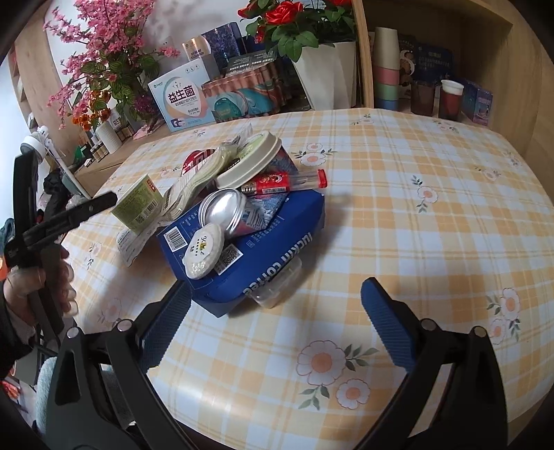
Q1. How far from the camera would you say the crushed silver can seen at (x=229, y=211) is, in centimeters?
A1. 18.6 cm

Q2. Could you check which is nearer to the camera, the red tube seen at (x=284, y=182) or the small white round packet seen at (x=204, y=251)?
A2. the small white round packet

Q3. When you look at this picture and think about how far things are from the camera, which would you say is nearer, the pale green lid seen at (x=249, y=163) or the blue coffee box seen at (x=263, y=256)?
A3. the blue coffee box

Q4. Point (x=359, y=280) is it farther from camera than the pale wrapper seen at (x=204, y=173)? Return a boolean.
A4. false

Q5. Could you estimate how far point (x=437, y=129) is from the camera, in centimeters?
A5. 32.5 cm

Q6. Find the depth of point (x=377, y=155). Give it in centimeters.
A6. 29.7 cm

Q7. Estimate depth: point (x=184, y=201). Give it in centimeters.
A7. 23.5 cm

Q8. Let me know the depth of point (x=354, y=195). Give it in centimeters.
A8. 25.4 cm

